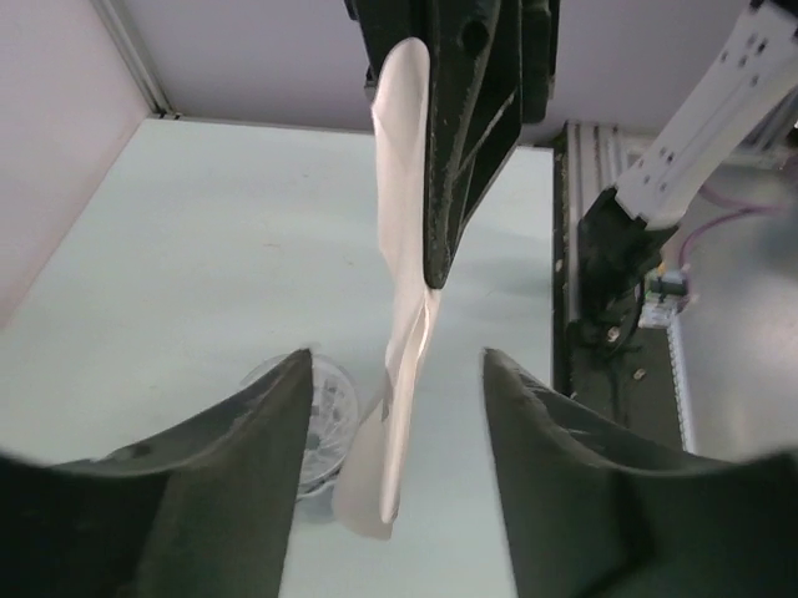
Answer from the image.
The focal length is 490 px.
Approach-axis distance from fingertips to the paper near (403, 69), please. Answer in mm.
60mm.

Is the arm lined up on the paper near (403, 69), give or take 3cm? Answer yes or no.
No.

